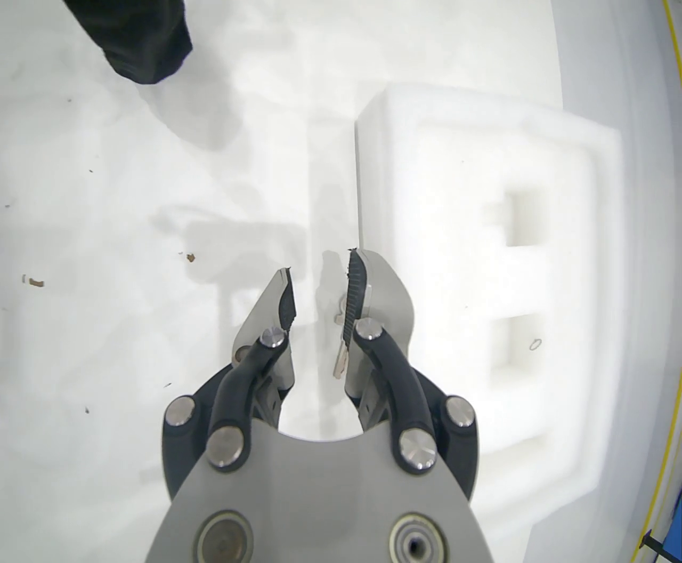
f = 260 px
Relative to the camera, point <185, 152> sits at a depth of 14.4 centimeters.
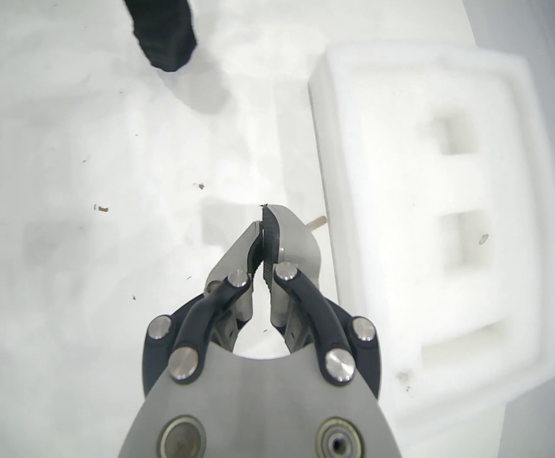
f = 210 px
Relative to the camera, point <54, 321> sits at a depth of 16.3 centimeters.
